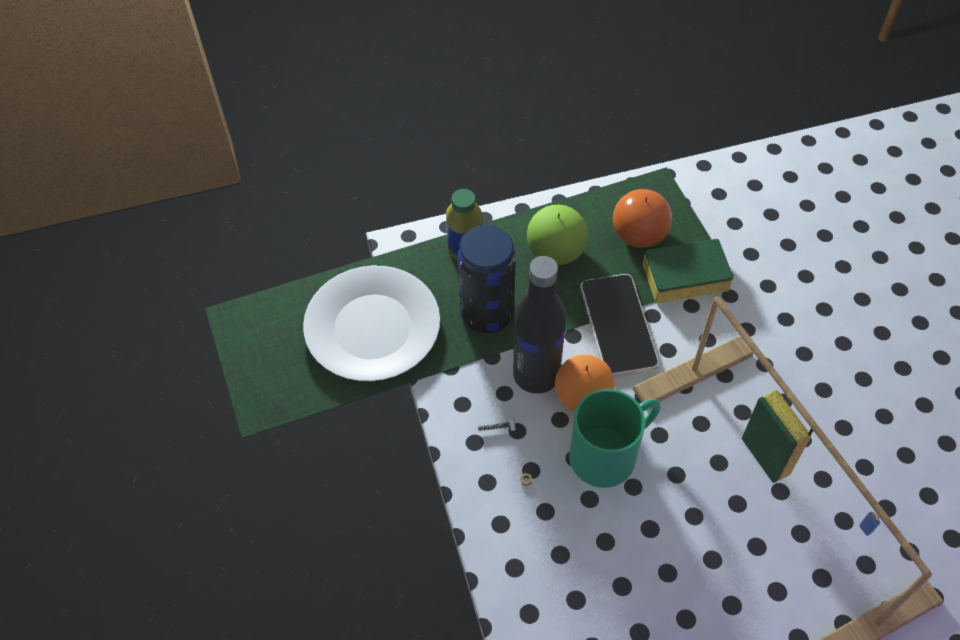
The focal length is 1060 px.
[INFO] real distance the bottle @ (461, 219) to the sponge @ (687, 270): 0.30 metres.
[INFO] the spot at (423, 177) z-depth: 2.58 metres.
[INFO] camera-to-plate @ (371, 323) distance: 1.38 metres.
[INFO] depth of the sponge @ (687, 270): 1.38 metres.
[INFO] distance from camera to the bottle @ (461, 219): 1.36 metres.
